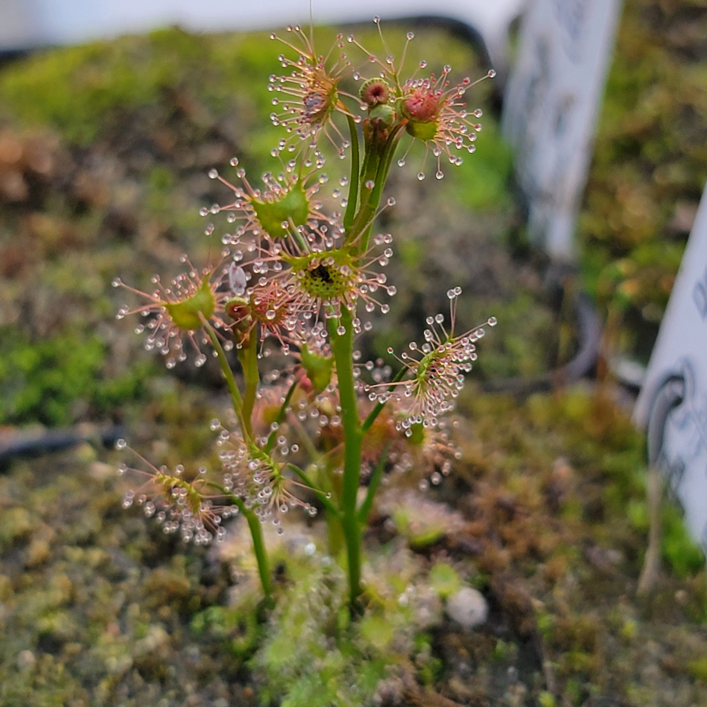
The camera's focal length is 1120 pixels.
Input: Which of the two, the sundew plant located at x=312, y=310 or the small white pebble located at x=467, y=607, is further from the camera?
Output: small white pebble
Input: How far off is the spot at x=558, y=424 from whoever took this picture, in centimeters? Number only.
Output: 12.6
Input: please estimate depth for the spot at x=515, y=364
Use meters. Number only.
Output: 0.135
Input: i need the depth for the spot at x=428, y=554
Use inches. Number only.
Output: 4.3
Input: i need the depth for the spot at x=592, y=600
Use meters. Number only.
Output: 0.106
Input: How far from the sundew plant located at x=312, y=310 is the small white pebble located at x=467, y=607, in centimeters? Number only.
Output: 3.6
